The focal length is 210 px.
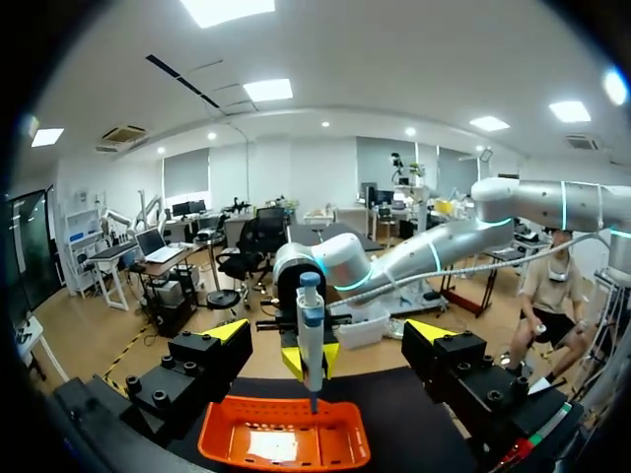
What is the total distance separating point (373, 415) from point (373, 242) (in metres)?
1.498

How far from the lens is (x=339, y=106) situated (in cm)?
289.3

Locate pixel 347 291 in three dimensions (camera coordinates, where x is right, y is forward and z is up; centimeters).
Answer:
(4.8, 45.1, -9.9)

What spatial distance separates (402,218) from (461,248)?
4.827 meters

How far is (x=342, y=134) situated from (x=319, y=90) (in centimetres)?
232.9

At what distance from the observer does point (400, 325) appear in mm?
1685

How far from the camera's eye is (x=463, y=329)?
1574 mm

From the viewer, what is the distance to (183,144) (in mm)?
3529

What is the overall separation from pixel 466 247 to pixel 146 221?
3163 mm

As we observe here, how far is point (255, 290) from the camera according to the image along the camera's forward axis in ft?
8.135

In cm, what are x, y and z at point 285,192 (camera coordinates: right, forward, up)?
(-92.3, 466.0, 123.6)

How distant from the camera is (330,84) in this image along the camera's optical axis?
82.62 inches

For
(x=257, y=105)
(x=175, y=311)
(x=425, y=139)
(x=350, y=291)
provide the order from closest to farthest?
(x=350, y=291) < (x=175, y=311) < (x=257, y=105) < (x=425, y=139)

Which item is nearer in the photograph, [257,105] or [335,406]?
[335,406]

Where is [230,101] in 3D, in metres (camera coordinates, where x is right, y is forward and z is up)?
(-1.386, 2.274, 2.102)

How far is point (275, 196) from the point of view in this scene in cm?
466.6

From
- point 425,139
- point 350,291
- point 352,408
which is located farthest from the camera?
point 425,139

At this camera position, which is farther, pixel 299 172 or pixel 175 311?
pixel 299 172

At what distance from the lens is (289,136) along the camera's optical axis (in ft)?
14.143

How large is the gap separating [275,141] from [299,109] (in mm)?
1649

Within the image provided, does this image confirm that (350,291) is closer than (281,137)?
Yes

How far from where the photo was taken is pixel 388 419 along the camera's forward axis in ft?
1.081

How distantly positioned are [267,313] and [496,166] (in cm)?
543.6
